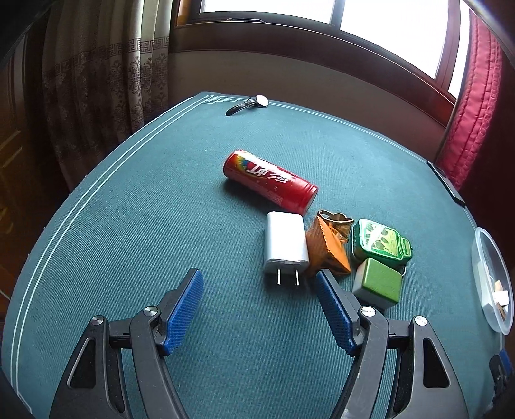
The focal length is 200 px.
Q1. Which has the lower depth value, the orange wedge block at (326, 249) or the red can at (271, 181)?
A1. orange wedge block

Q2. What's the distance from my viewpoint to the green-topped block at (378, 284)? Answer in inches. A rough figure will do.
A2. 5

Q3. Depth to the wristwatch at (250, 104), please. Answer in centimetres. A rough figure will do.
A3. 34

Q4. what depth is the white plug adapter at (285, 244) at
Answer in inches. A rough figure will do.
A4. 5

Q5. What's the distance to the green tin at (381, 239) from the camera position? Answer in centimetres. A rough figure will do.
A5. 15

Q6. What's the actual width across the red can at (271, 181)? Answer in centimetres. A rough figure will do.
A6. 3

